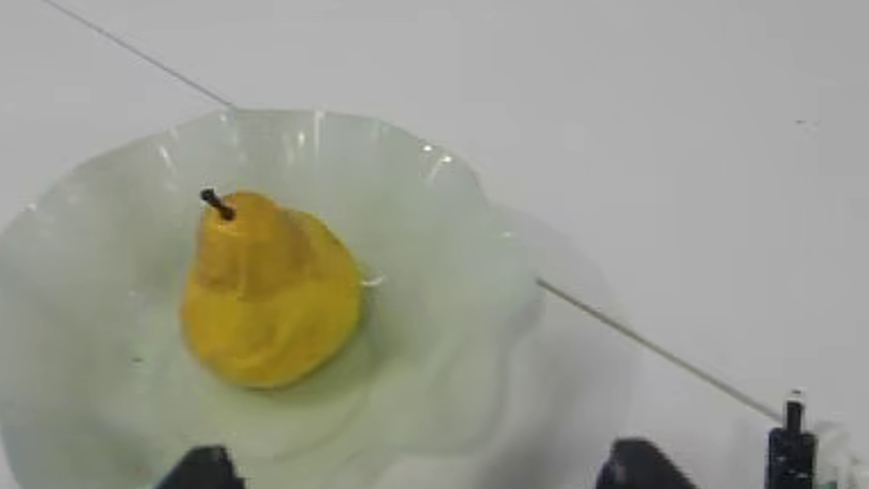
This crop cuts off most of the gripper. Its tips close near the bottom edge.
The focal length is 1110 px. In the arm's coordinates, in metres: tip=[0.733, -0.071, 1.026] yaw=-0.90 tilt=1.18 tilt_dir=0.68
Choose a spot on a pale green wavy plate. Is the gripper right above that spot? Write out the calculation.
Pale green wavy plate: at (12, 355)
Going straight down, the gripper lands: below the picture
Gap right in the picture ≈ -0.156 m
Gap up in the picture ≈ 0.202 m
Picture right, in the arm's axes = (cos(yaw), sin(yaw)) = (cos(-0.90), sin(-0.90)) = (0.622, -0.783)
Picture up, in the arm's axes = (-sin(yaw), cos(yaw)) = (0.783, 0.622)
Move = gap right × picture right + gap up × picture up = -0.156 × (0.622, -0.783) + 0.202 × (0.783, 0.622) = (0.061, 0.248) m
Goal = tip + move = (0.733, -0.071) + (0.061, 0.248) = (0.794, 0.177) m
Distance to move = √(0.061² + 0.248²) = 0.255 m
Lined up (within 0.02 m)? 0.255 ≥ 0.02, so no
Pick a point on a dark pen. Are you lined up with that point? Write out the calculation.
Dark pen: at (788, 476)
Going straight down, the gripper lands: below the picture
Gap right in the picture ≈ 0.093 m
Gap up in the picture ≈ 0.082 m
Picture right, in the arm's axes = (cos(yaw), sin(yaw)) = (cos(-0.90), sin(-0.90)) = (0.622, -0.783)
Picture up, in the arm's axes = (-sin(yaw), cos(yaw)) = (0.783, 0.622)
Move = gap right × picture right + gap up × picture up = 0.093 × (0.622, -0.783) + 0.082 × (0.783, 0.622) = (0.122, -0.022) m
Goal = tip + move = (0.733, -0.071) + (0.122, -0.022) = (0.855, -0.093) m
Distance to move = √(0.122² + (-0.022)²) = 0.124 m
Lined up (within 0.02 m)? 0.124 ≥ 0.02, so no
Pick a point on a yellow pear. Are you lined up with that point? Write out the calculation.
Yellow pear: at (271, 292)
Going straight down, the gripper lands: below the picture
Gap right in the picture ≈ -0.054 m
Gap up in the picture ≈ 0.210 m
Picture right, in the arm's axes = (cos(yaw), sin(yaw)) = (cos(-0.90), sin(-0.90)) = (0.622, -0.783)
Picture up, in the arm's axes = (-sin(yaw), cos(yaw)) = (0.783, 0.622)
Move = gap right × picture right + gap up × picture up = -0.054 × (0.622, -0.783) + 0.210 × (0.783, 0.622) = (0.131, 0.173) m
Goal = tip + move = (0.733, -0.071) + (0.131, 0.173) = (0.864, 0.102) m
Distance to move = √(0.131² + 0.173²) = 0.217 m
Lined up (within 0.02 m)? 0.217 ≥ 0.02, so no
